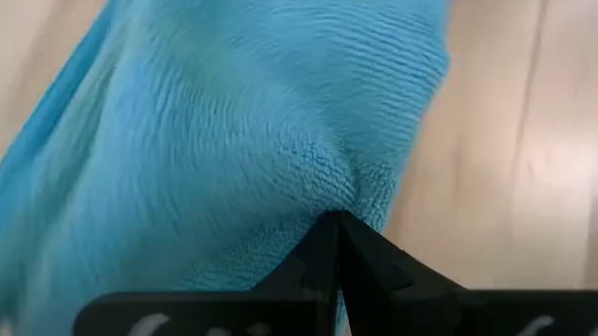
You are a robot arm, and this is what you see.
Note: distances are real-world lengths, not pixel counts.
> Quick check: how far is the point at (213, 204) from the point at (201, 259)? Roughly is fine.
Roughly 2 cm.
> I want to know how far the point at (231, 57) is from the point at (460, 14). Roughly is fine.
~9 cm
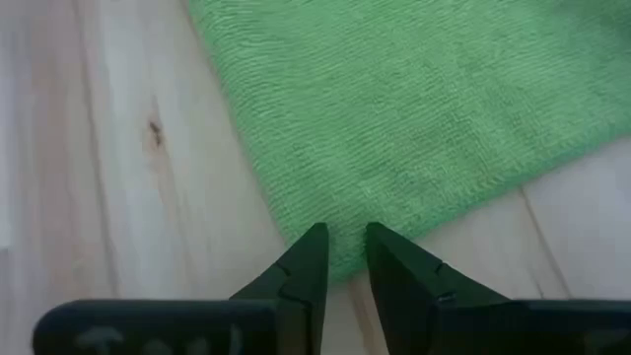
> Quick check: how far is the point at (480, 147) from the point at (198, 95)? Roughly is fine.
Roughly 11 cm.
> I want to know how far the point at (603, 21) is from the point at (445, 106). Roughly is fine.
~8 cm
